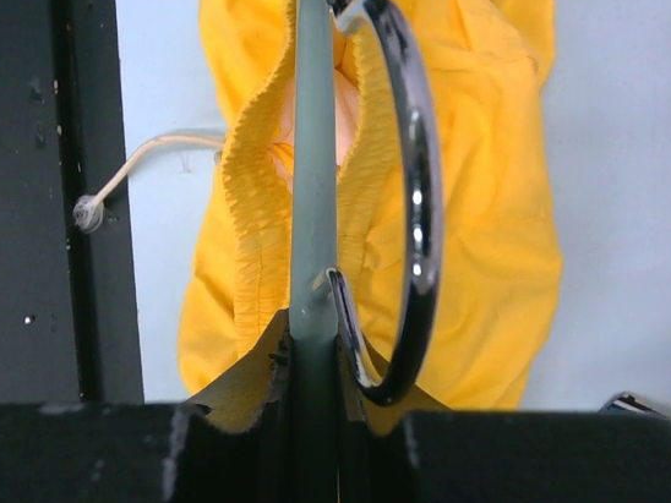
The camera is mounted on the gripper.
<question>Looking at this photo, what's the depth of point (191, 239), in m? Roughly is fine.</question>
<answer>0.32m</answer>
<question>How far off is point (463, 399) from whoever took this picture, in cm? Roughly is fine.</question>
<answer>29cm</answer>
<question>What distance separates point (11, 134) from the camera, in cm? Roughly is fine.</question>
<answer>31cm</answer>
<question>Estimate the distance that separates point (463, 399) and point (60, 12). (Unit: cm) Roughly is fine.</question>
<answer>36cm</answer>
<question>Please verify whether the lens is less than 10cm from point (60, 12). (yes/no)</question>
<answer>no</answer>
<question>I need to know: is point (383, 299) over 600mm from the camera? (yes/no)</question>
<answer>no</answer>
